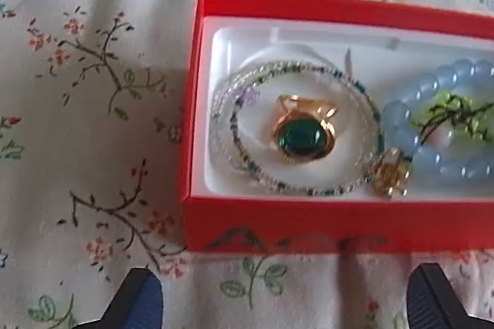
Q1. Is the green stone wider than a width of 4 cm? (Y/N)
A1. N

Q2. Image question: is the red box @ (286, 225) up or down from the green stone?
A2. Down

